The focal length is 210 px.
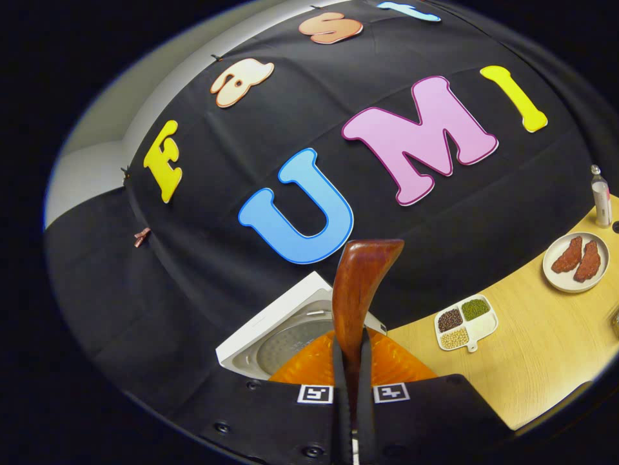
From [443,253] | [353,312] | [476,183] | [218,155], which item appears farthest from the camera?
[218,155]

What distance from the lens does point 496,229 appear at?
1.357 ft

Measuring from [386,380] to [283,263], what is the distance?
22.03 inches

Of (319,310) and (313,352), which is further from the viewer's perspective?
(319,310)

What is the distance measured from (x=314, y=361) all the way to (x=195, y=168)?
2.369 feet

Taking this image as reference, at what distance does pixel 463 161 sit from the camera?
397 millimetres

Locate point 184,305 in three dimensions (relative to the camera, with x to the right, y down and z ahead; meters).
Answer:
(-0.520, 0.313, 0.669)

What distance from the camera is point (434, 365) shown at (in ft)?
1.072

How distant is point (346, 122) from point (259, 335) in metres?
0.553

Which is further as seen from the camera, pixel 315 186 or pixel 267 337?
pixel 315 186

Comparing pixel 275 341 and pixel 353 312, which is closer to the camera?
pixel 353 312

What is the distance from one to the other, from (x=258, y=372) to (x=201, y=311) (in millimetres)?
526

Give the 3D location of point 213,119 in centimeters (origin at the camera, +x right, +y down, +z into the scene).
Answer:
(-35.8, -43.3, 55.8)

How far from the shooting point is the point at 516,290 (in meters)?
0.298

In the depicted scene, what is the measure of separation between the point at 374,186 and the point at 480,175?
0.992 feet

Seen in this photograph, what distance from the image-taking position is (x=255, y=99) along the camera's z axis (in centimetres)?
51.4

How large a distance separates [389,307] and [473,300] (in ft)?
0.878

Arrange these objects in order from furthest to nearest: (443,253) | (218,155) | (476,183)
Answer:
(218,155)
(443,253)
(476,183)

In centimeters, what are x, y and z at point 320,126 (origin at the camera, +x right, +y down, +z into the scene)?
(1.6, -32.3, 49.1)

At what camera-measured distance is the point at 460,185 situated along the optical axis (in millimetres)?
423

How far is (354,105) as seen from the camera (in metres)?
0.444

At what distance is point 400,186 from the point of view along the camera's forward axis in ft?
1.584

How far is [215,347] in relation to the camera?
2.235 feet
